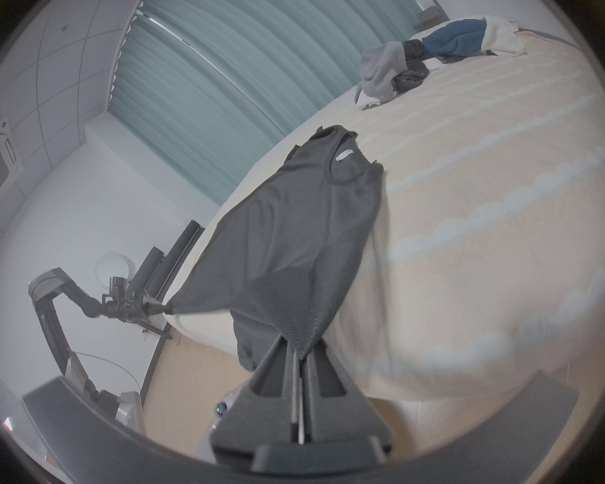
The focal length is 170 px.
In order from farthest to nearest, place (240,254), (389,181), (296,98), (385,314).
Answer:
(296,98)
(240,254)
(389,181)
(385,314)

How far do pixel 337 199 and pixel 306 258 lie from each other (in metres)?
0.077

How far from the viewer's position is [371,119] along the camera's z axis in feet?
1.005

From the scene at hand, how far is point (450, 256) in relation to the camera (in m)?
0.089

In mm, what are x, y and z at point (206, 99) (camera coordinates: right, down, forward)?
(-972, -1475, 1306)

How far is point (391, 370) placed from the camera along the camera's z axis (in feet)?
0.275

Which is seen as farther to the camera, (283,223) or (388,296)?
(283,223)

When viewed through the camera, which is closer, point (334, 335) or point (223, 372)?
point (334, 335)

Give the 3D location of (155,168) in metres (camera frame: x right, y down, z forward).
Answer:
(-2.055, -1.030, 1.826)

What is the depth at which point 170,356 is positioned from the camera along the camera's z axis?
4.259 ft

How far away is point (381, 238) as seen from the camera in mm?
136

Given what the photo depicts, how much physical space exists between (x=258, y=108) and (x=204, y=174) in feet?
4.145

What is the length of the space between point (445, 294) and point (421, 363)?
4.2cm

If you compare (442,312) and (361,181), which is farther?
(361,181)

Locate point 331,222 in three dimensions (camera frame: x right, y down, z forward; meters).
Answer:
(0.030, -0.020, 0.177)

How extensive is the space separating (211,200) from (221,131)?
3.917 feet

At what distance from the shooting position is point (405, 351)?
0.270 ft

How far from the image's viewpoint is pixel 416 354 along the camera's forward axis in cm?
7.8

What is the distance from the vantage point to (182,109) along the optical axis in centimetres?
137.2

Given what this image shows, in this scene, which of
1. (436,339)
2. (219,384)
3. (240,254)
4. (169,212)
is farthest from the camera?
(169,212)

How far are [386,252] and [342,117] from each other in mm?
543

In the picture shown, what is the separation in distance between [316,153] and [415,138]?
0.701 ft

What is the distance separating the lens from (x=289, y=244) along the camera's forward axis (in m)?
0.210
